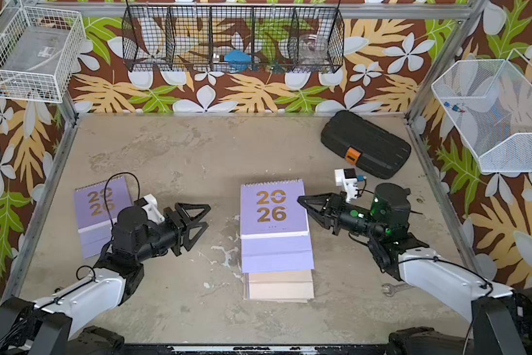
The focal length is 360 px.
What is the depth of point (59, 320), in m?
0.447
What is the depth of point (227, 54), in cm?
100.5
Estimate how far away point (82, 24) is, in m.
0.952
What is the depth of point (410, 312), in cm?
83.6
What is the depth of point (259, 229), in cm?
80.8
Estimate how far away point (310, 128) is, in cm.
119.2
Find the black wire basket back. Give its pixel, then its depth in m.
(171, 32), 0.988 m
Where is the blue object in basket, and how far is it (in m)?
(239, 61), 0.956 m
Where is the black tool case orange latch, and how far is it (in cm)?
(377, 151), 106.1 cm
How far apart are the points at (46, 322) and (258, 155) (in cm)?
78.5
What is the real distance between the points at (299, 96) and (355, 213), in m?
0.568
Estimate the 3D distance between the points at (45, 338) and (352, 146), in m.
0.910
